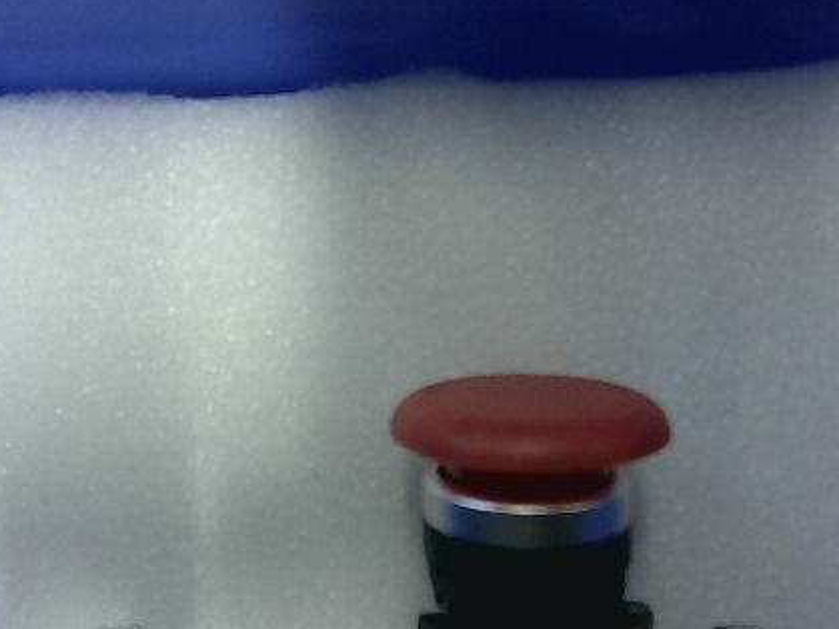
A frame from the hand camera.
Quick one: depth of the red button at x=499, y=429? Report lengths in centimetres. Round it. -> Maybe 15 centimetres.
